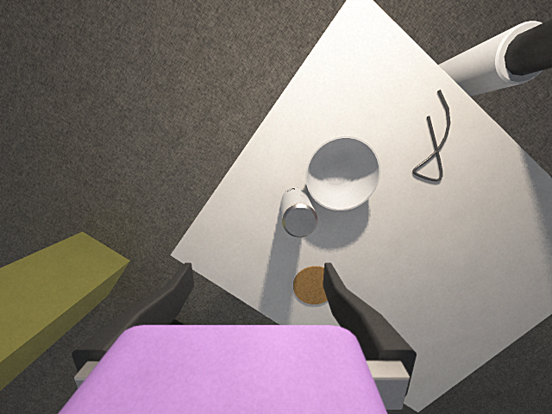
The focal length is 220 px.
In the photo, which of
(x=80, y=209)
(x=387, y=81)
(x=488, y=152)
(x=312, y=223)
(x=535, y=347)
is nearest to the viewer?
(x=312, y=223)

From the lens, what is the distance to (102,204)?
121.3 cm

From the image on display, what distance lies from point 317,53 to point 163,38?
971 mm

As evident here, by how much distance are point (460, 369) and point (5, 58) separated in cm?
209.5

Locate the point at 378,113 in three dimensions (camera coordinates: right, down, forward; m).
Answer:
(0.188, -0.172, 0.408)

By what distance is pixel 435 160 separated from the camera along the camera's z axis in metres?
0.429

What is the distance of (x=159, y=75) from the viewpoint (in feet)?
3.396

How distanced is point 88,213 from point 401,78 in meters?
1.533

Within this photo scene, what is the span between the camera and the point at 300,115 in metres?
0.411

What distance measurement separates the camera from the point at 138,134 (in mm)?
1110

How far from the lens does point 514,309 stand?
0.518 m

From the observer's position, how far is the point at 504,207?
0.452 metres

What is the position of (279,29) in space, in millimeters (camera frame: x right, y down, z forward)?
(17, -779, 977)

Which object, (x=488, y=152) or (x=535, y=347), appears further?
(x=535, y=347)

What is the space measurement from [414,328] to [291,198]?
0.469 meters

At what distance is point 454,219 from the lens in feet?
1.512

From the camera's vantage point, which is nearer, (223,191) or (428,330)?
(223,191)
